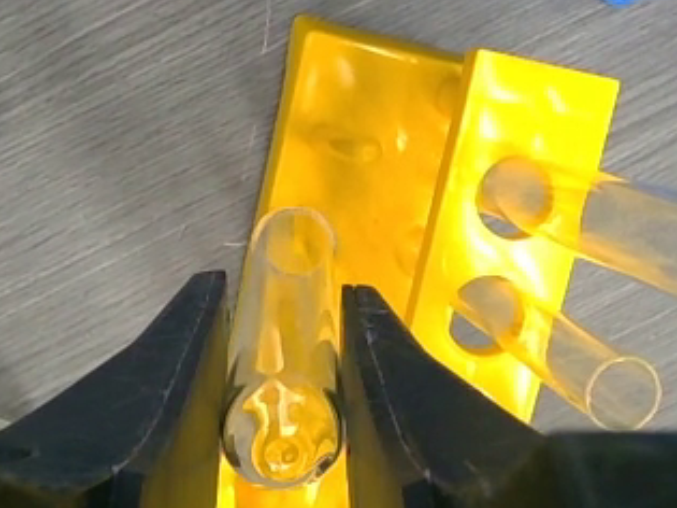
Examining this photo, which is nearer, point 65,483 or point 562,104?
point 65,483

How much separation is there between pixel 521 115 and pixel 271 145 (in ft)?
0.35

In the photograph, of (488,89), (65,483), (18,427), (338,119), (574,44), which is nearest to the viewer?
(65,483)

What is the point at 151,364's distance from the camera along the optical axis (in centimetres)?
10.2

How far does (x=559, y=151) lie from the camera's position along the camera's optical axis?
215 millimetres

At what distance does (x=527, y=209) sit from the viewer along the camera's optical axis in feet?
0.66

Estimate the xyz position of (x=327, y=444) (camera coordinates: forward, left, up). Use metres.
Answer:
(0.120, 0.002, -0.026)

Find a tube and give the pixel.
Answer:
(289, 255)

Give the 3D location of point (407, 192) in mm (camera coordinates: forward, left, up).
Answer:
(285, -23, 21)

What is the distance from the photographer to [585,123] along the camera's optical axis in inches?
8.43

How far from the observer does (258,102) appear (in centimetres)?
29.1

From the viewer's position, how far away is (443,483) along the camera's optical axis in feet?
0.21

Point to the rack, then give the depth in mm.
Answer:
[349,110], 281 mm

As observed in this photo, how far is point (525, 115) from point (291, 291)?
9.6cm

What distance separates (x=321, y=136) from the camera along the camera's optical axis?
283mm

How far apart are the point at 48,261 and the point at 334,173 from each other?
105 mm

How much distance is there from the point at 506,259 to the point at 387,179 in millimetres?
76

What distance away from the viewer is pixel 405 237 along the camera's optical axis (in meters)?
0.29

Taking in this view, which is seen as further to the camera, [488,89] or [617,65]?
[617,65]
